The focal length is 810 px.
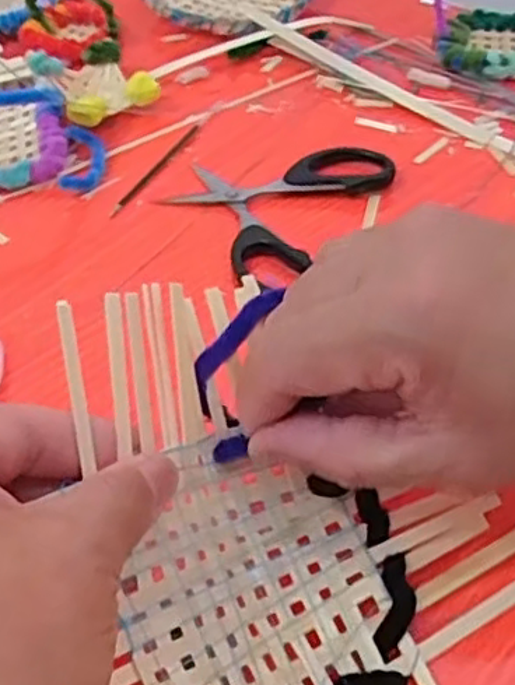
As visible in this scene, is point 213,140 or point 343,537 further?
point 213,140

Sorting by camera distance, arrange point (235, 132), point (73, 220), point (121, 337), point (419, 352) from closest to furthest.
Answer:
point (419, 352)
point (121, 337)
point (73, 220)
point (235, 132)

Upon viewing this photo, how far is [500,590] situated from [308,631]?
0.064 metres

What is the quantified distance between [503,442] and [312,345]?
2.06 inches

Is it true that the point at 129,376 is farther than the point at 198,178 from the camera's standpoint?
No

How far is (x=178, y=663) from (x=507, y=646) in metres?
0.101

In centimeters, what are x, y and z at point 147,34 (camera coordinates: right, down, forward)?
(-7.0, -19.7, 50.7)

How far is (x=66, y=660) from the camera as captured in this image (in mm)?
154

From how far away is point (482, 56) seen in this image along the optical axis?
449 mm

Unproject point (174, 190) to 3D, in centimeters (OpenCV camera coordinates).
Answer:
(-4.1, -7.5, 39.4)

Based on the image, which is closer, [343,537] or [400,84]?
[343,537]

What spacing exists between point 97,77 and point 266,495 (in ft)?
0.955

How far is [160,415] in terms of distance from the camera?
9.31 inches

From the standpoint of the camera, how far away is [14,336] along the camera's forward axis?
13.21 inches

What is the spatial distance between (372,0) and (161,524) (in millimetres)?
407

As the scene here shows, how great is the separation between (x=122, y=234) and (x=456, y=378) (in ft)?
0.714

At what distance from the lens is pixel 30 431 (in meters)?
0.202

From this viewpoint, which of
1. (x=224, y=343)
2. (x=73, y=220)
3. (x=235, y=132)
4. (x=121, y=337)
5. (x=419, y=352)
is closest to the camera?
(x=419, y=352)

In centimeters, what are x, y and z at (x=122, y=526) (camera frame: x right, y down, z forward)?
(-3.1, 4.3, 18.9)

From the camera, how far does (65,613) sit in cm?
15.9

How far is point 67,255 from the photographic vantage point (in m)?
0.370

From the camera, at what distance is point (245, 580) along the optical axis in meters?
0.245

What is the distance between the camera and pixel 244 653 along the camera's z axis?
0.234m
